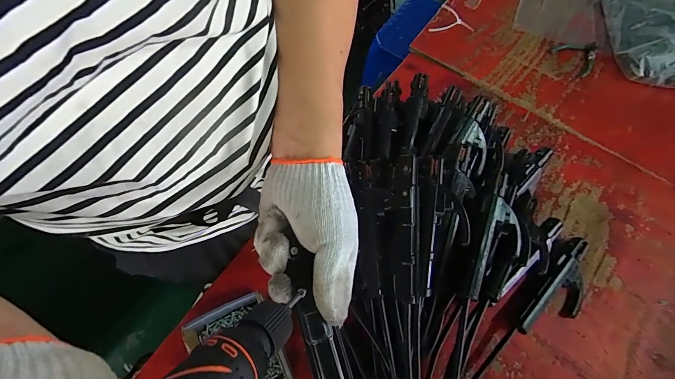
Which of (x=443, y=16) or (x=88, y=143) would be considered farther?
(x=443, y=16)

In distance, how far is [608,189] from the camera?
617mm

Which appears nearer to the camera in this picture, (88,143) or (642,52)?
(88,143)

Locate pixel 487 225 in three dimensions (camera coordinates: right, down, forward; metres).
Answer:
(0.221, 0.053, 0.480)

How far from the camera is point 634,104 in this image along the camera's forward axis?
733 millimetres

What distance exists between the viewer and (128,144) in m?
0.22

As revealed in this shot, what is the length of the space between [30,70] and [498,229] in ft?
1.72

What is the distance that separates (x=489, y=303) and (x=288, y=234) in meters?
0.36

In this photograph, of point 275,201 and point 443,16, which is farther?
point 443,16

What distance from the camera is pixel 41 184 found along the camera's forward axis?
203 mm

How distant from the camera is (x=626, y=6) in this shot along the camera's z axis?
0.77 metres

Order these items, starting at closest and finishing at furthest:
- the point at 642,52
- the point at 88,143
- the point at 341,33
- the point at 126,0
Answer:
1. the point at 126,0
2. the point at 88,143
3. the point at 341,33
4. the point at 642,52

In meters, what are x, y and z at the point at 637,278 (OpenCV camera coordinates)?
(0.512, 0.151, 0.556)

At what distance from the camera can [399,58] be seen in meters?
1.11

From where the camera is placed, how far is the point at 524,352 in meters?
0.51

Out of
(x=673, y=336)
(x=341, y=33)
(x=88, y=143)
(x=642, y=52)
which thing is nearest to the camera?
(x=88, y=143)

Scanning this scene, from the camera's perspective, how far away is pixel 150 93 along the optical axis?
0.22m

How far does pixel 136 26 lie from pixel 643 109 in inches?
38.13

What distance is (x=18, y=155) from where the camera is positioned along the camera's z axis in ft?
0.62

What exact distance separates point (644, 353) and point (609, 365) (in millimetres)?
58

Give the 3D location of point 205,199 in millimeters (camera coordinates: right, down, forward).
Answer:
(-116, 9, 286)

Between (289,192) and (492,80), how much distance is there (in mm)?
650

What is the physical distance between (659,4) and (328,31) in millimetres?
927
